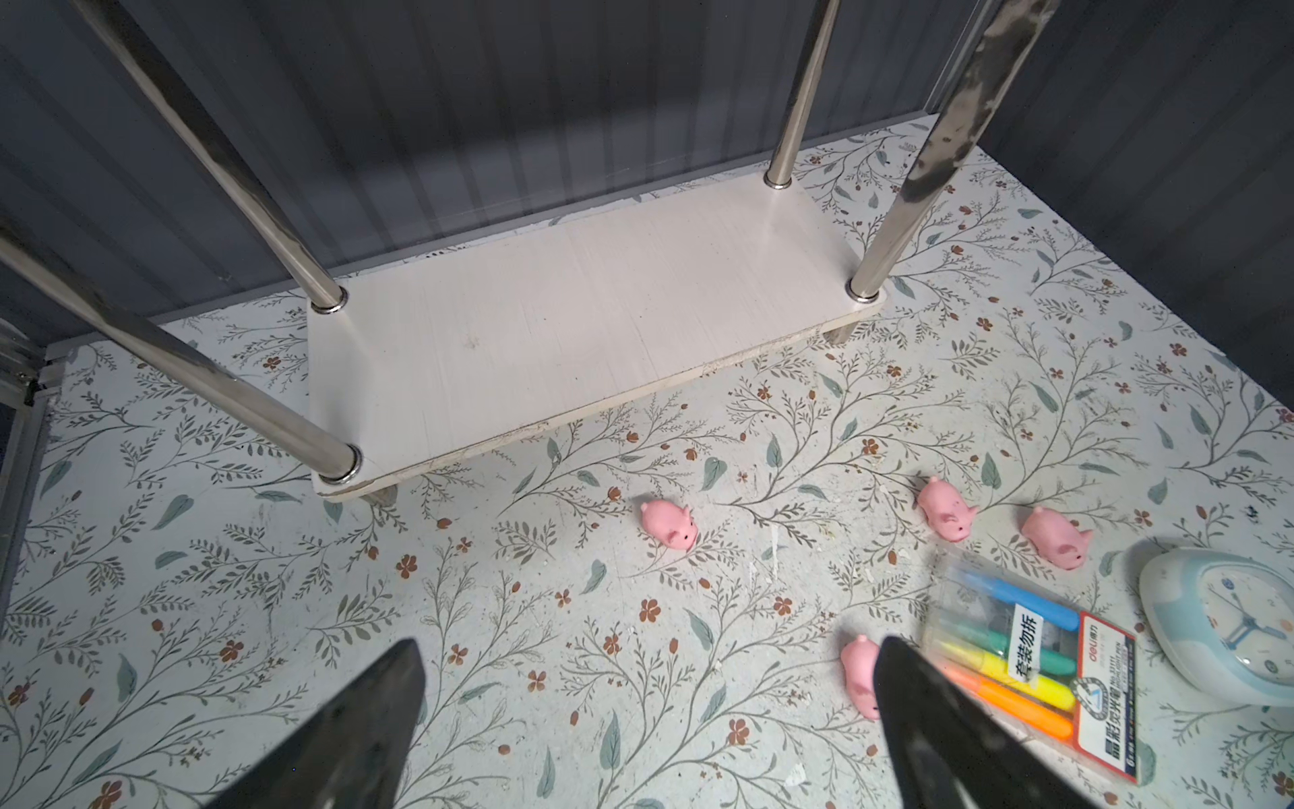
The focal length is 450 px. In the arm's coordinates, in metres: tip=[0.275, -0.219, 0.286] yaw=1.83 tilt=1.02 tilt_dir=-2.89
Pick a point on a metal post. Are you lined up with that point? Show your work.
Metal post: pixel (114, 26)
Where the gripper would land if lowered vertically: (642, 694)
Gap right in the picture: about -0.274 m
Gap up in the picture: about 0.278 m
Picture right, in the arm's axes = (cos(yaw), sin(yaw)) = (cos(1.83), sin(1.83)) = (-0.256, 0.967)
Picture up, in the arm's axes = (-sin(yaw), cos(yaw)) = (-0.967, -0.256)
Move = gap right * picture right + gap up * picture up = -0.274 * (-0.256, 0.967) + 0.278 * (-0.967, -0.256) = (-0.199, -0.336) m
Target = tip + move = (0.275, -0.219) + (-0.199, -0.336) = (0.076, -0.555) m
Length of the move = sqrt((-0.199)^2 + (-0.336)^2) = 0.391 m
Lined up (within 0.02 m)? 0.391 >= 0.02, so no
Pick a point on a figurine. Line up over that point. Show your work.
Figurine: pixel (1062, 543)
Where the gripper would land if lowered vertically: (642, 694)
Gap right in the picture: about 0.334 m
Gap up in the picture: about 0.092 m
Picture right, in the arm's axes = (cos(yaw), sin(yaw)) = (cos(1.83), sin(1.83)) = (-0.256, 0.967)
Picture up, in the arm's axes = (-sin(yaw), cos(yaw)) = (-0.967, -0.256)
Move = gap right * picture right + gap up * picture up = 0.334 * (-0.256, 0.967) + 0.092 * (-0.967, -0.256) = (-0.174, 0.299) m
Target = tip + move = (0.275, -0.219) + (-0.174, 0.299) = (0.101, 0.080) m
Length of the move = sqrt((-0.174)^2 + 0.299^2) = 0.346 m
Already lined up (within 0.02 m)? 0.346 >= 0.02, so no
